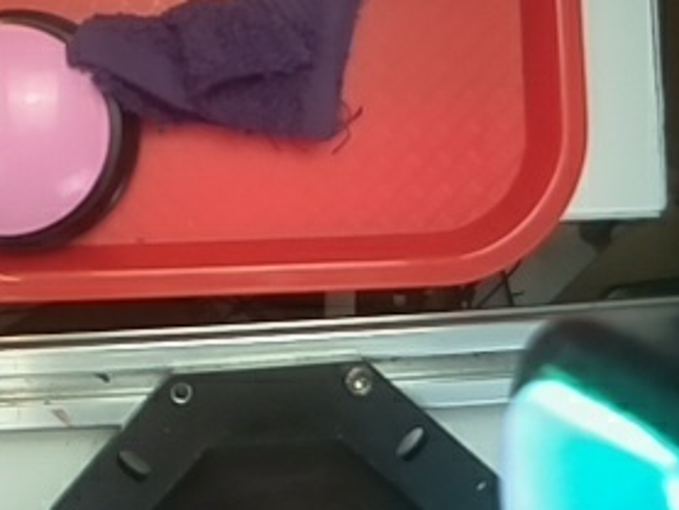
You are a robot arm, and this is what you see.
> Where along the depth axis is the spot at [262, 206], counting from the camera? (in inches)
12.7
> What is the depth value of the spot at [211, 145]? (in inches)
12.4
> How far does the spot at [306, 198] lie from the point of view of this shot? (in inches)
12.8
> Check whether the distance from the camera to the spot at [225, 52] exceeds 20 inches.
nope
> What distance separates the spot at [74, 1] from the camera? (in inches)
11.8
